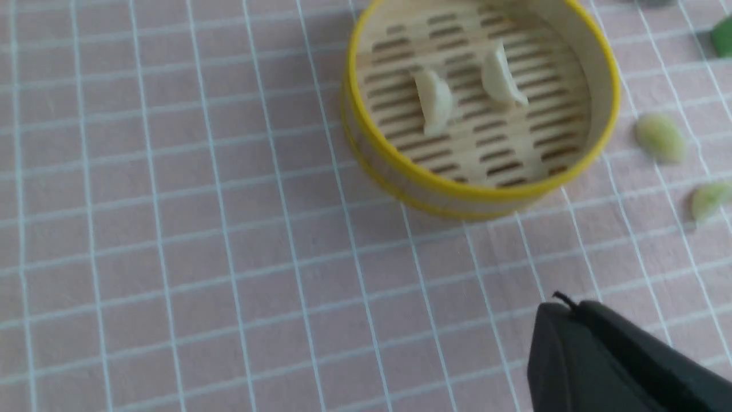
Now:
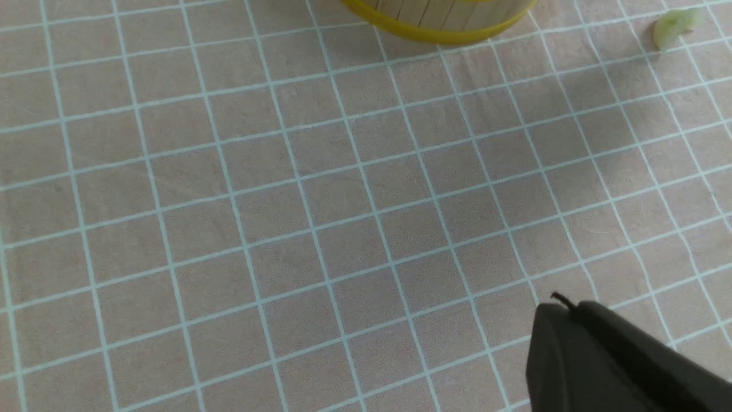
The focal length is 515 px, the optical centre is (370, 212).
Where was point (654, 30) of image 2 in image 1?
[692, 201]
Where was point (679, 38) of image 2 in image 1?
[720, 208]
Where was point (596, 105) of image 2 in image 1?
[622, 284]
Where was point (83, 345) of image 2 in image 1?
out of view
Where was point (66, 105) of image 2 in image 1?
[106, 291]
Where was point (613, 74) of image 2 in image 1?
[644, 247]
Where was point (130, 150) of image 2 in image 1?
[160, 337]
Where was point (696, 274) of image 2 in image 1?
out of view
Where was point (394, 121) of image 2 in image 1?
[412, 303]
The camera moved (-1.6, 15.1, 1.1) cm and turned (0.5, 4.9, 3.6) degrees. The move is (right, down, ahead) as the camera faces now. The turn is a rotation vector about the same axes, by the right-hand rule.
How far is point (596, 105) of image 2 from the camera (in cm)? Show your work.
Match in image 1: (622, 284)
Lens distortion: small
Without the rotation = (622, 284) rotated by (-0.5, -4.9, -3.6) degrees = (574, 272)
Disparity in y = 272 - 105 = 167 px
Pixels from centre = 272 - 212 = 60 px
Depth = (focal length × move down - pixels from centre × move ahead) / disparity = (515 × 15.1 - 60 × 1.1) / 167 = (7776.5 - 66) / 167 = 7710.5 / 167 = 46.2 cm
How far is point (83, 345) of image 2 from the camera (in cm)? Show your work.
Match in image 1: out of view, so can't triangulate
Estimated depth ≈ 31.8 cm
